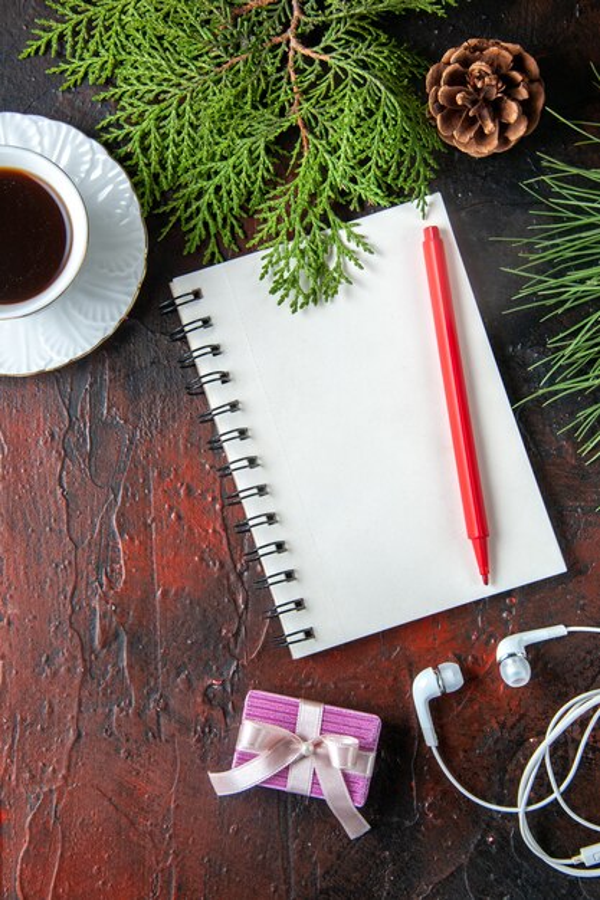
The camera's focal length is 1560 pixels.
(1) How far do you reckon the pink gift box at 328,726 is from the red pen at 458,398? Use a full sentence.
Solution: The straight-line distance between the pink gift box at 328,726 and the red pen at 458,398 is 143 mm.
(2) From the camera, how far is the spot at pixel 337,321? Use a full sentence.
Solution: Seen from the camera, the spot at pixel 337,321 lies at a depth of 644 mm.
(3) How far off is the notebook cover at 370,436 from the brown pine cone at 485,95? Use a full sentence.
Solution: The distance separating the brown pine cone at 485,95 and the notebook cover at 370,436 is roughly 144 mm.
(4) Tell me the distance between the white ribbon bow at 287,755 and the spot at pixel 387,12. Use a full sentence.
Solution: The 3D distance between the white ribbon bow at 287,755 and the spot at pixel 387,12 comes to 306 mm.
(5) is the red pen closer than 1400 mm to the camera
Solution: yep
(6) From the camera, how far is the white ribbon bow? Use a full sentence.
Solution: The white ribbon bow lies at roughly 626 mm from the camera.
